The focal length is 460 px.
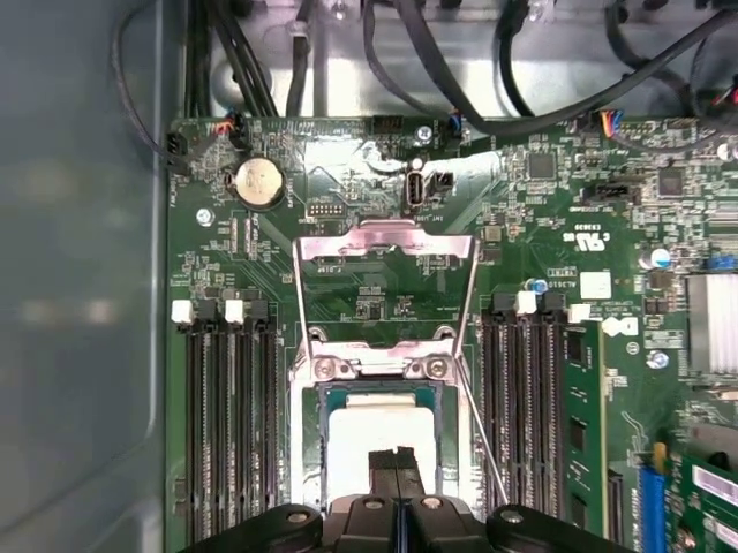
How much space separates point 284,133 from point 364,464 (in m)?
0.144

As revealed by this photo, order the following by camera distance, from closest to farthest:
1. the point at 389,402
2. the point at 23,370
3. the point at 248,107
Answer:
the point at 23,370 < the point at 389,402 < the point at 248,107

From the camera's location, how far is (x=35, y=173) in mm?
119

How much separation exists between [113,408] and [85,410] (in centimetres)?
1.6

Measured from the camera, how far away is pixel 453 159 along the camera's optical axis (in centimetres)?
20.0

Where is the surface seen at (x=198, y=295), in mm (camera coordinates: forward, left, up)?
(194, 71, -6)

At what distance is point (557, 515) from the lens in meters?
0.189

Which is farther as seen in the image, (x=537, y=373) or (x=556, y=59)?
(x=556, y=59)

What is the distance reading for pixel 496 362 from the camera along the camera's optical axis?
0.635 feet

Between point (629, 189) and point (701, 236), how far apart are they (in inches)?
1.74

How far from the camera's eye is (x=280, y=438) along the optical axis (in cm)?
19.1

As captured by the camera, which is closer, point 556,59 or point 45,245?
point 45,245

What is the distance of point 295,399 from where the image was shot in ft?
0.628

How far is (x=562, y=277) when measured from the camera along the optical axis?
0.651ft

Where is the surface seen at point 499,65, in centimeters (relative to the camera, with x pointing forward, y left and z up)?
(21.0, -6.2, 10.0)

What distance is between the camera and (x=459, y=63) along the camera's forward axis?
0.707 feet

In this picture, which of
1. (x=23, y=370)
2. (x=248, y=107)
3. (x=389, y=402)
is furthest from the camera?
(x=248, y=107)

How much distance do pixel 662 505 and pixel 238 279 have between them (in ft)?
0.649

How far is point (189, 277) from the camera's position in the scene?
0.639ft

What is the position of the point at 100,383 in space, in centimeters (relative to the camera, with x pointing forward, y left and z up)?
(14.9, 8.7, -3.3)

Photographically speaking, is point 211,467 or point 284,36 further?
point 284,36

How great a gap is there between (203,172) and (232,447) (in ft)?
0.386

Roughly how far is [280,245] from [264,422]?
0.074 metres
